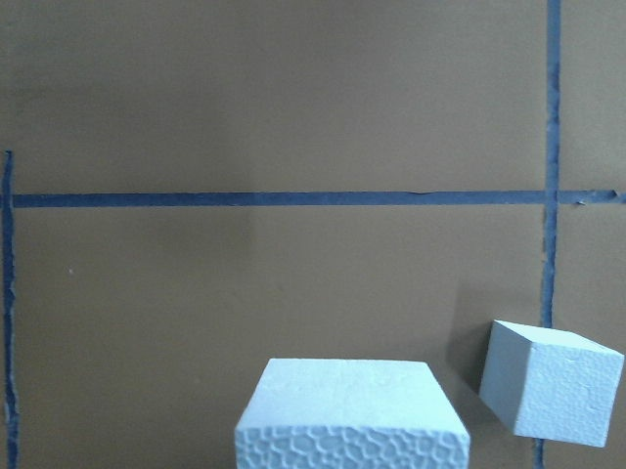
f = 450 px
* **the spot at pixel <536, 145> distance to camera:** 0.333 meters
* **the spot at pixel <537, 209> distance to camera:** 0.336 meters
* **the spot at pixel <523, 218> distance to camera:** 0.336 meters
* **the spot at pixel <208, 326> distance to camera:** 0.338 meters
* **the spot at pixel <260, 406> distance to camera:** 0.131 meters
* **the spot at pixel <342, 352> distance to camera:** 0.340 meters
